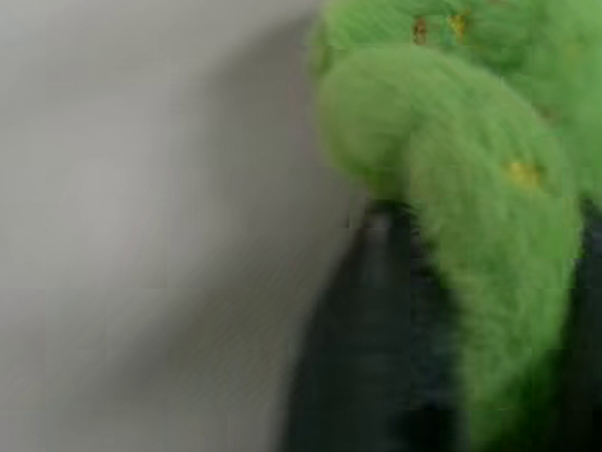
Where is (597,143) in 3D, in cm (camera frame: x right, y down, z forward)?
(3.8, -1.1, 9.3)

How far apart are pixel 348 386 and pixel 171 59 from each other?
0.234ft

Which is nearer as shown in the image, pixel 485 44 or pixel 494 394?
pixel 494 394

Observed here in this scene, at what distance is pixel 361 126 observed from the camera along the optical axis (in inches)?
3.18

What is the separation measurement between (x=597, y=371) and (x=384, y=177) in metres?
0.030

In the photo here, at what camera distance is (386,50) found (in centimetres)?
8.4

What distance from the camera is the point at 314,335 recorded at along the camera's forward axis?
0.070 m

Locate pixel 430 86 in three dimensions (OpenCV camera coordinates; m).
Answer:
(0.013, -0.015, 0.077)

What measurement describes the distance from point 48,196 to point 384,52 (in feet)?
0.179

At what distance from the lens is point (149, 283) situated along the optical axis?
0.347 ft

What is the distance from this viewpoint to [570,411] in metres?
0.064

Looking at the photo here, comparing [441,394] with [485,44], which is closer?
[441,394]

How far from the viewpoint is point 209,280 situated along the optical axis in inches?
4.15

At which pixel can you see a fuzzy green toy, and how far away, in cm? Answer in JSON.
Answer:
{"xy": [498, 90], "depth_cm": 7.8}

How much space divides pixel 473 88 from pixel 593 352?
3.0cm

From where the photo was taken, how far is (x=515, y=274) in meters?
0.067

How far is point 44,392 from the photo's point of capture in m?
0.101
